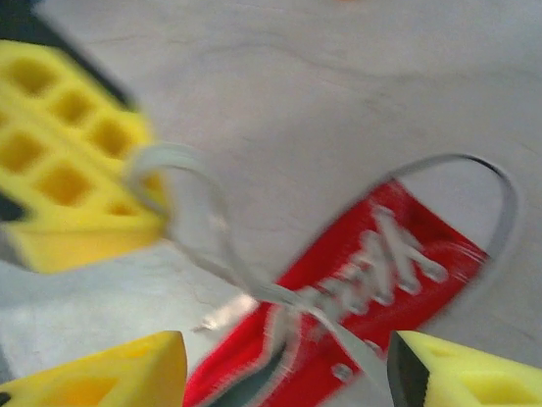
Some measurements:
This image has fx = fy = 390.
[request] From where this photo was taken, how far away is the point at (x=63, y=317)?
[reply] 31.1 centimetres.
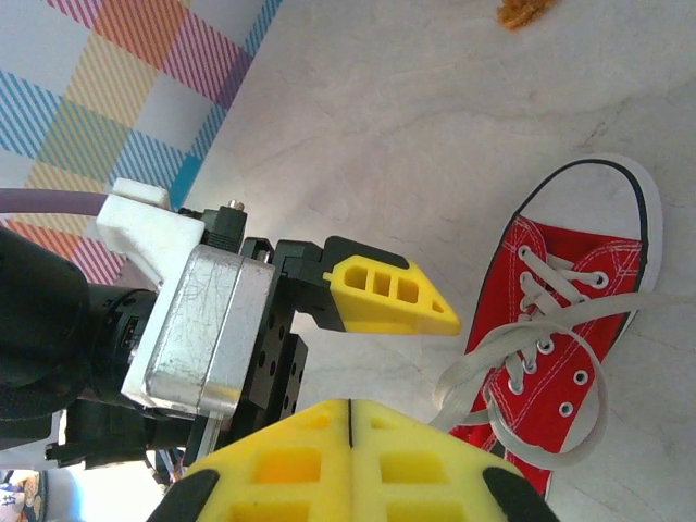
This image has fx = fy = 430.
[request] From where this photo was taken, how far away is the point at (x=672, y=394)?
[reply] 23.6 centimetres.
